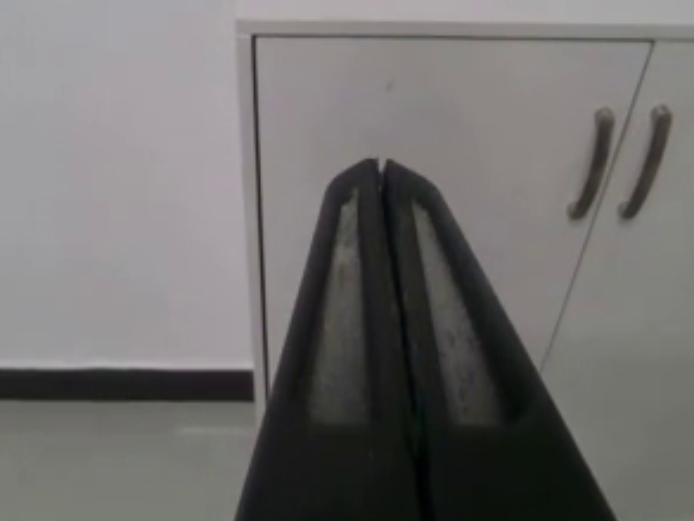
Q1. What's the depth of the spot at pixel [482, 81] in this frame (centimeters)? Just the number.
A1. 48.1

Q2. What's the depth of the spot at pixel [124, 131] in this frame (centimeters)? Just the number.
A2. 82.5

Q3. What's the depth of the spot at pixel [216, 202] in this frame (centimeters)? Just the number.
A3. 90.4

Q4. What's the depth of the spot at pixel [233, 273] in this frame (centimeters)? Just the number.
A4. 98.6

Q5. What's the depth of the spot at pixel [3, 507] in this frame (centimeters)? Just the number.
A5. 104.0

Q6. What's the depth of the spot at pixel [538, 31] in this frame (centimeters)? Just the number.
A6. 46.0

